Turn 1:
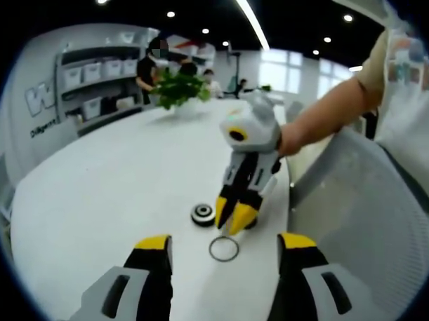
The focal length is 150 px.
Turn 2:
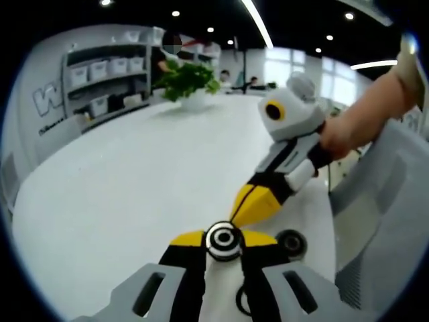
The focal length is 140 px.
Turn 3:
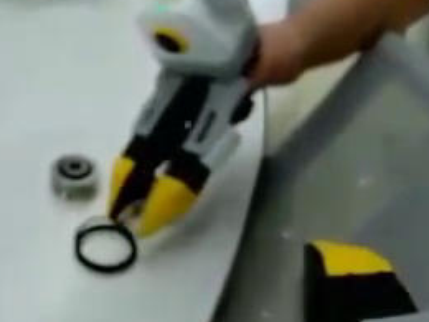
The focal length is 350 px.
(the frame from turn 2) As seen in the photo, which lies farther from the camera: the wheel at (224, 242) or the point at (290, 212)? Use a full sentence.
Between the wheel at (224, 242) and the point at (290, 212), the one lying at greater depth is the point at (290, 212).
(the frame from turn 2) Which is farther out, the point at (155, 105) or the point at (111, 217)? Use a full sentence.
Of the pair the point at (155, 105) and the point at (111, 217), the one farther out is the point at (155, 105).
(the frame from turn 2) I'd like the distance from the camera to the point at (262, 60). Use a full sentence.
Relative to the camera, the point at (262, 60) sits at a depth of 3652 mm.
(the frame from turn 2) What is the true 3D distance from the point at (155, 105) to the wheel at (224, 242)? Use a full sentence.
The distance from the point at (155, 105) to the wheel at (224, 242) is 1249 mm.
